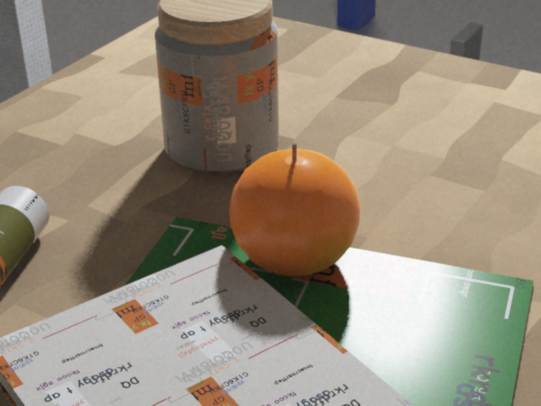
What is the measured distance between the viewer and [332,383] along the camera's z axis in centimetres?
44.7

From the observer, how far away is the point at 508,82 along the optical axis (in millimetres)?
750

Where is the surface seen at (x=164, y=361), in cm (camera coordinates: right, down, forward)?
(-5.0, 7.5, 46.1)

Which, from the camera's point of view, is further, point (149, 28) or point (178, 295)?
point (149, 28)

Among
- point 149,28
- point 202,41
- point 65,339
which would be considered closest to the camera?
point 65,339

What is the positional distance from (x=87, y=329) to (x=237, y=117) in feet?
0.623

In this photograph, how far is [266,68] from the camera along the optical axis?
61.2 centimetres

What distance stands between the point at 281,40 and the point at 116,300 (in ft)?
1.267

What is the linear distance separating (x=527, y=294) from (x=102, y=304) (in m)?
0.226

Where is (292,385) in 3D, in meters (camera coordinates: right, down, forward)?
(0.010, 0.084, 0.446)

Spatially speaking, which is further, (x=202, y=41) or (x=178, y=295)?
(x=202, y=41)

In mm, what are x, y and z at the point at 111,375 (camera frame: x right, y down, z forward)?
(-74, 81, 453)

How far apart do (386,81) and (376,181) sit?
149 millimetres

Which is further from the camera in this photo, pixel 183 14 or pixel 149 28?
pixel 149 28

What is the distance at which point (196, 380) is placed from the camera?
45.0 cm

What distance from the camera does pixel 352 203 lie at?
518 millimetres

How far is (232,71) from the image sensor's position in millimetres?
596

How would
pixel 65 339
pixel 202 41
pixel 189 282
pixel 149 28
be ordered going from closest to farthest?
pixel 65 339 < pixel 189 282 < pixel 202 41 < pixel 149 28

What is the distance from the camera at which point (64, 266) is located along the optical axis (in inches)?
21.97

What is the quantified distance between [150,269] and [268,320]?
9.5cm

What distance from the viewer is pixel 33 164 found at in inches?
25.83

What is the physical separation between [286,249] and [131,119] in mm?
245

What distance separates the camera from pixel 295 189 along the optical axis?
19.84 inches
